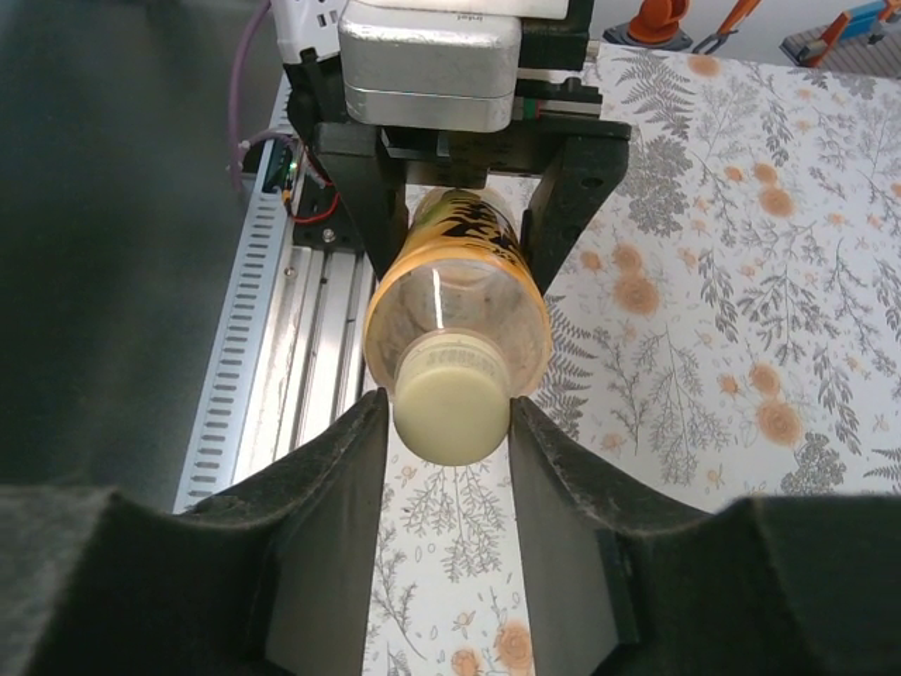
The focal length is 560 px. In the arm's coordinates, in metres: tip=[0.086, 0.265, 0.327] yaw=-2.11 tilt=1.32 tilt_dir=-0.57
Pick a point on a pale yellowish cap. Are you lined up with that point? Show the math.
Pale yellowish cap: pixel (452, 390)
Where the gripper would land, going straight down: (446, 407)
Offset right in the image ≈ 0.000 m
Offset up in the image ≈ 0.000 m
Image right, in the arm's axes = (cos(yaw), sin(yaw)) = (cos(-2.11), sin(-2.11)) = (-0.513, -0.858)
Image up, in the arm's axes = (-sin(yaw), cos(yaw)) = (0.858, -0.513)
Move = offset right * image right + offset up * image up = 0.000 * (-0.513, -0.858) + 0.000 * (0.858, -0.513) = (0.000, 0.000) m
New position = tip + move = (0.086, 0.265) + (0.000, 0.000) = (0.086, 0.265) m
Length of the move = sqrt(0.000^2 + 0.000^2) = 0.000 m
Lined up (within 0.02 m)? 0.000 < 0.02, so yes
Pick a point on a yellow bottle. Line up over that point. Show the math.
Yellow bottle: pixel (458, 324)
Where the gripper would land, going straight down: (446, 407)
Offset right in the image ≈ 0.002 m
Offset up in the image ≈ 0.023 m
Image right, in the arm's axes = (cos(yaw), sin(yaw)) = (cos(-2.11), sin(-2.11)) = (-0.513, -0.858)
Image up, in the arm's axes = (-sin(yaw), cos(yaw)) = (0.858, -0.513)
Move = offset right * image right + offset up * image up = 0.002 * (-0.513, -0.858) + 0.023 * (0.858, -0.513) = (0.019, -0.014) m
New position = tip + move = (0.086, 0.265) + (0.019, -0.014) = (0.105, 0.251) m
Length of the move = sqrt(0.019^2 + (-0.014)^2) = 0.024 m
Lined up before moving (within 0.02 m)? 0.024 >= 0.02, so no
